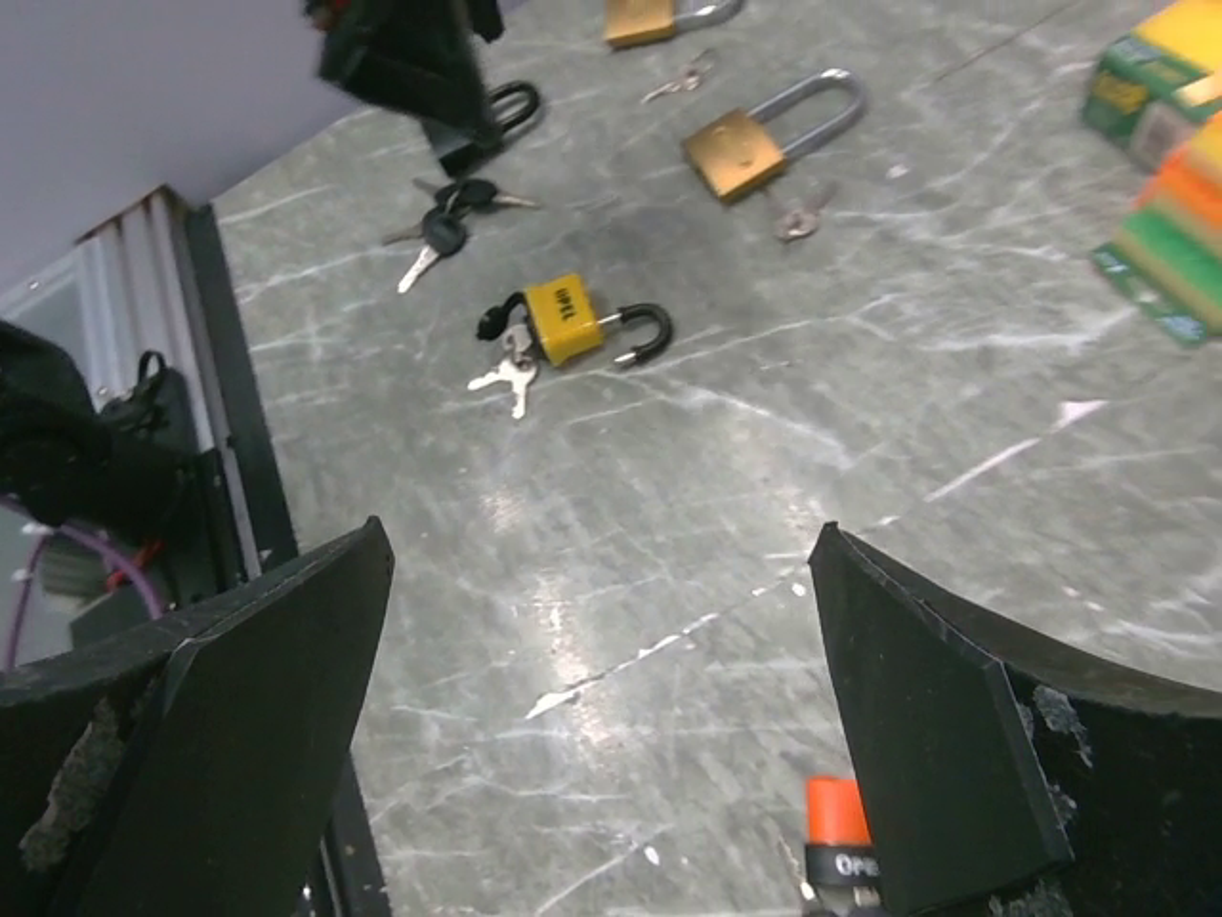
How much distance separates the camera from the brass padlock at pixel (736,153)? ~46.6 cm
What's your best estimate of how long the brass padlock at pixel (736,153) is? ~12.1 cm
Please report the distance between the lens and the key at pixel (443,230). ~52.0 cm
